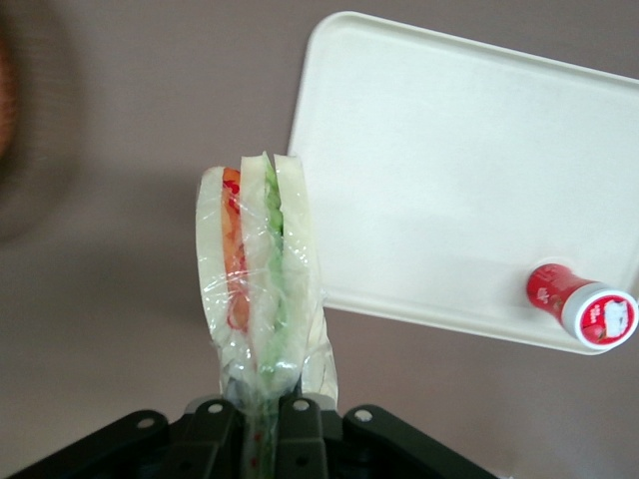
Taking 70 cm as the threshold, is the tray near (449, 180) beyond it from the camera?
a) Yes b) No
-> b) No
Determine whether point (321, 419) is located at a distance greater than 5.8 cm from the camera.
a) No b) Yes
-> b) Yes
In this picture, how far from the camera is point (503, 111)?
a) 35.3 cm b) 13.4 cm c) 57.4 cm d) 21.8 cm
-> a) 35.3 cm
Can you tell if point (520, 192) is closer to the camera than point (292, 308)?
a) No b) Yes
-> a) No
